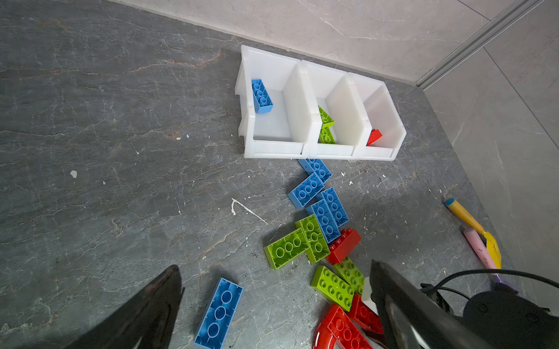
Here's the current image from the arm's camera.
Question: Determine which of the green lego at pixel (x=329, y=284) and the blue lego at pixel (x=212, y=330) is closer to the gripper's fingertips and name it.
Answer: blue lego

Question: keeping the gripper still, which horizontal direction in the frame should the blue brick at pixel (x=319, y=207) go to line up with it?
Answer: left

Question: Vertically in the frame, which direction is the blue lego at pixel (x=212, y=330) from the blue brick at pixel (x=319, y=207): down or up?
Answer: down

